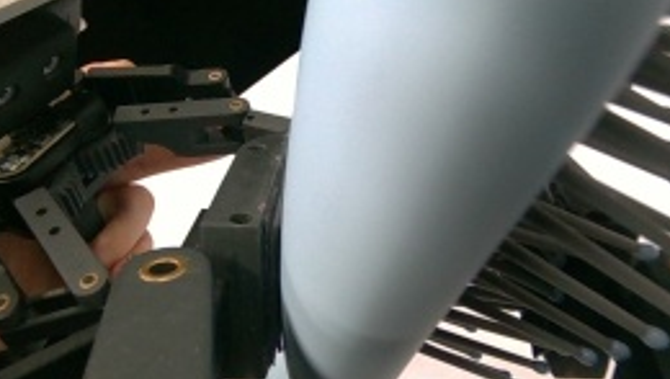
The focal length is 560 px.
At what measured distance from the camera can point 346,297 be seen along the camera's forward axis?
6.9 centimetres

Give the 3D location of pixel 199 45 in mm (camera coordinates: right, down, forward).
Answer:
(-262, -282, 1083)

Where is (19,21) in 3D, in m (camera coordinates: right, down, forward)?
(-0.105, -0.056, 0.186)

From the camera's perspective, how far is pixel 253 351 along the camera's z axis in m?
0.082

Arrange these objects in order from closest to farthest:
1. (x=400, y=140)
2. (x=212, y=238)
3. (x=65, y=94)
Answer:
(x=400, y=140)
(x=212, y=238)
(x=65, y=94)

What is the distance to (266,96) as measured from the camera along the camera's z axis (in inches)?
19.04

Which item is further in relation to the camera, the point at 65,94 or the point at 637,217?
the point at 65,94

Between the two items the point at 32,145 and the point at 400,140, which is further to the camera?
the point at 32,145

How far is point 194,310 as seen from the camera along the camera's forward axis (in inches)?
2.61

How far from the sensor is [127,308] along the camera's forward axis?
2.63 inches

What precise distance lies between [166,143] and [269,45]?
3.268 ft

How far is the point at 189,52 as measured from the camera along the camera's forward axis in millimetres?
1078

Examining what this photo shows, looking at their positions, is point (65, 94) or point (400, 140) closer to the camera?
point (400, 140)

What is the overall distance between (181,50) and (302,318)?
1073 millimetres

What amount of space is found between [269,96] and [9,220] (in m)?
0.312

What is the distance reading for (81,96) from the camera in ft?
0.683

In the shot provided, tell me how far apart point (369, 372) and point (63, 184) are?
0.149m

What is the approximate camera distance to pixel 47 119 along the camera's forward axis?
198mm

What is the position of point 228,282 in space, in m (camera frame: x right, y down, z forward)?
(-0.015, 0.013, 0.080)

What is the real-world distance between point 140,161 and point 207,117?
0.044 meters

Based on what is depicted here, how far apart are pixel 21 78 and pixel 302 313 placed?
0.513ft

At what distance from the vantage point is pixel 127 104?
0.217 metres

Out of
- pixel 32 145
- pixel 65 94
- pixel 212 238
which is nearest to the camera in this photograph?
pixel 212 238
